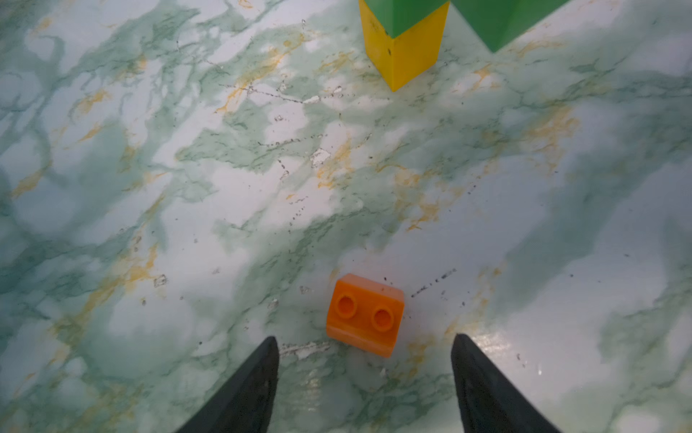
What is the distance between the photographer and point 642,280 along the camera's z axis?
12.2 cm

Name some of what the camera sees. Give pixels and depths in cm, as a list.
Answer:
- loose orange brick (364,315): 11.0 cm

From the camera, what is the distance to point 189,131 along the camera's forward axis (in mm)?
165

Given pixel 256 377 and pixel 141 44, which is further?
pixel 141 44

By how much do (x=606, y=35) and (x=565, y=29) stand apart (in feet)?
0.074

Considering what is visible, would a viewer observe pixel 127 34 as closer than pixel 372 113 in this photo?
No

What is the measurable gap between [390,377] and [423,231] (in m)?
0.076

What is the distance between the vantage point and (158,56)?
177mm

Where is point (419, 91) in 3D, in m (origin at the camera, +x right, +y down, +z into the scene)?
(0.037, -0.069, 0.149)

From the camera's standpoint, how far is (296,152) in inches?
6.04

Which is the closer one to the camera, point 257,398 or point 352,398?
point 257,398

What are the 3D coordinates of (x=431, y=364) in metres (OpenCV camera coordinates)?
(0.038, 0.076, 0.128)

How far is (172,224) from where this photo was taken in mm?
157

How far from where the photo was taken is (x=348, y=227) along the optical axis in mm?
143

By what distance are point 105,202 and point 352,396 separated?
0.657 ft

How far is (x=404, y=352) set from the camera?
0.131m

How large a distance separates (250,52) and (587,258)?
23.6 centimetres

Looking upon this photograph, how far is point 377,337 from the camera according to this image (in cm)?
10.8
